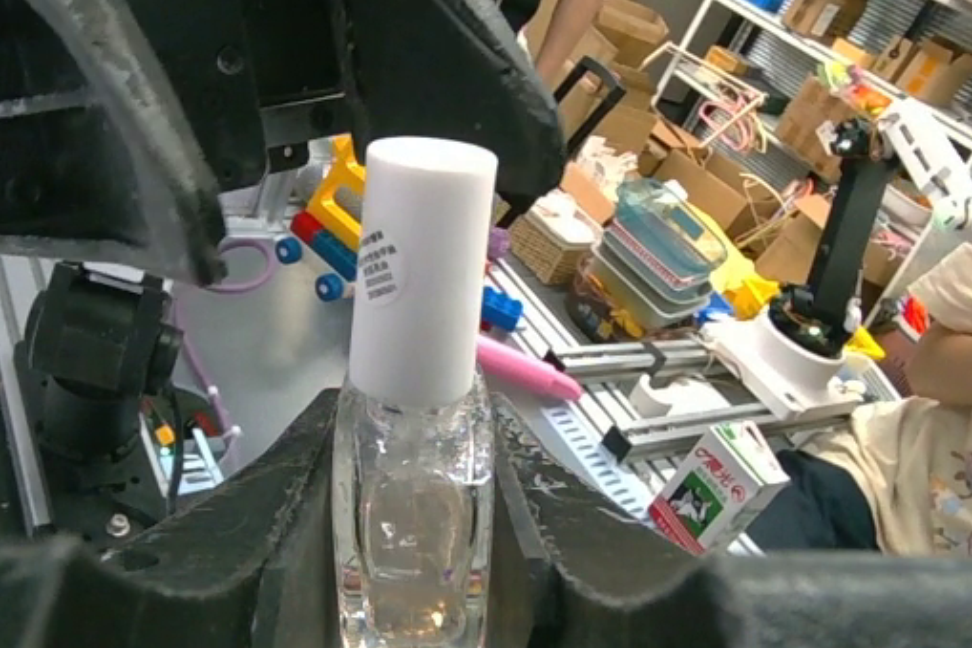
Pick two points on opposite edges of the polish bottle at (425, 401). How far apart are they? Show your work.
True span ≈ 2.0 cm
Edges: (341, 400), (488, 402)
Apparent span = √((488 - 341)² + (402 - 400)²) = 147 px
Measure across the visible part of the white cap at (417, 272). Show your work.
True span ≈ 1.5 cm
Edges: (360, 266), (481, 280)
Apparent span = √((481 - 360)² + (280 - 266)²) = 122 px
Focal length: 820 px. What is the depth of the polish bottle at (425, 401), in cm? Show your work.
Depth = focal length × true span / apparent span = 820 × 2.0 / 147 = 11.2 cm
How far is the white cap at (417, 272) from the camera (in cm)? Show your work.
Depth = focal length × true span / apparent span = 820 × 1.5 / 122 = 10.1 cm
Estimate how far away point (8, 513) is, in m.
0.52
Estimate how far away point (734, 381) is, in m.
0.98
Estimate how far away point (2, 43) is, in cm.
14.5
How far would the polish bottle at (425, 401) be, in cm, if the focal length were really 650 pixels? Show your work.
Depth = focal length × true span / apparent span = 650 × 2.0 / 147 = 8.8 cm
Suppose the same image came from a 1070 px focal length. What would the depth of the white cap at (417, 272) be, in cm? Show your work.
Depth = focal length × true span / apparent span = 1070 × 1.5 / 122 = 13.2 cm
